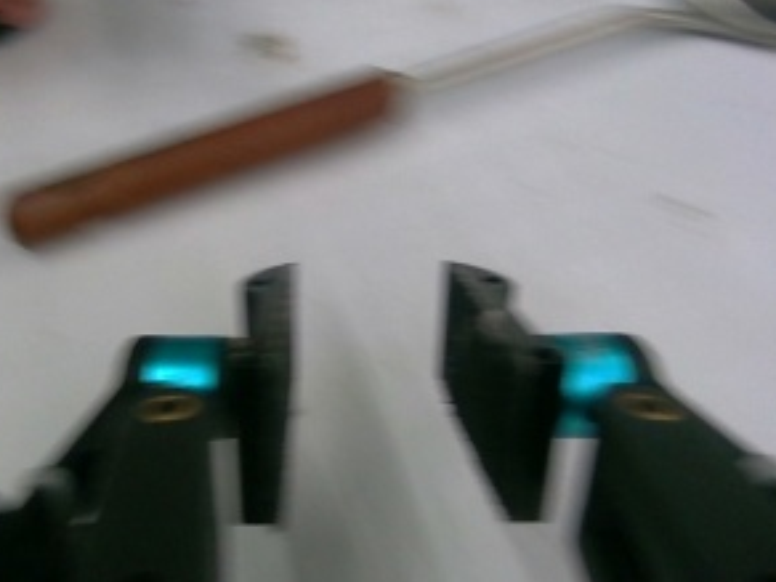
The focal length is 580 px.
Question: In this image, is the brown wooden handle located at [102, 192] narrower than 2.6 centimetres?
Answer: Yes

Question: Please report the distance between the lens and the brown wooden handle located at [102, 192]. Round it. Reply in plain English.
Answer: That's 17 centimetres.

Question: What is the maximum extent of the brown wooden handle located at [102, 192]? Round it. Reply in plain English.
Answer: I'd put the brown wooden handle located at [102, 192] at 12 centimetres.

